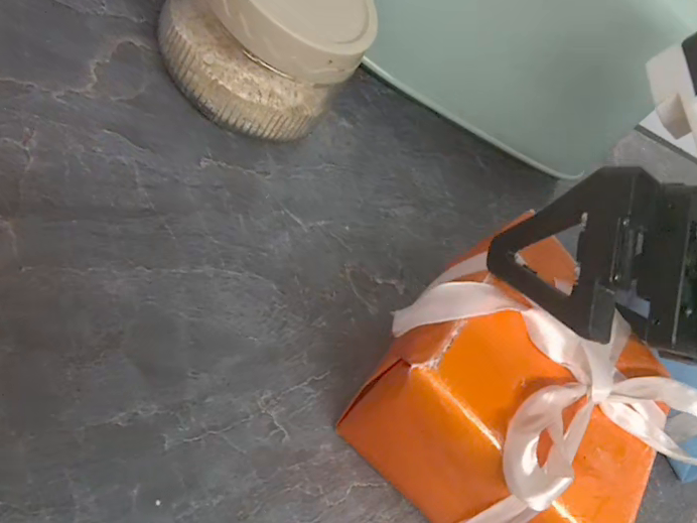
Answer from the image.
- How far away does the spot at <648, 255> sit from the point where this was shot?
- 26.1 centimetres
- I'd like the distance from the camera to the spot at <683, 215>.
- 25.5 centimetres
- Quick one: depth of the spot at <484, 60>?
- 42.7 centimetres
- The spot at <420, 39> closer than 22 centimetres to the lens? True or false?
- false
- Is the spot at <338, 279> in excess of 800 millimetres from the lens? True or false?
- false
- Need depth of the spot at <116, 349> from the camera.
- 31.0 centimetres
